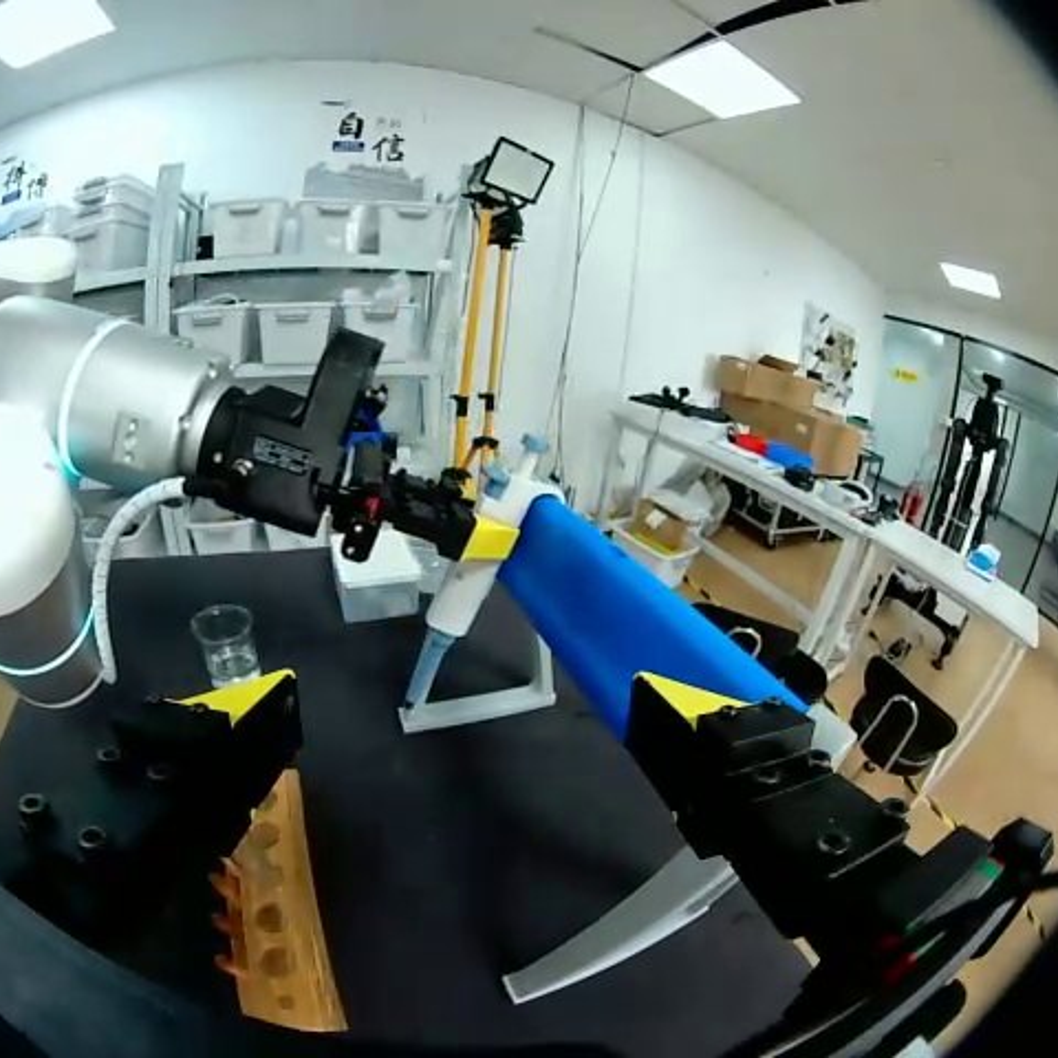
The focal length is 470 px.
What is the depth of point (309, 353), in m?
1.567
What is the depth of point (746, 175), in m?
2.214
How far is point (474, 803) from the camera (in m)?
0.351
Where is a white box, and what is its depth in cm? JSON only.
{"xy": [378, 589], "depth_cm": 57.1}
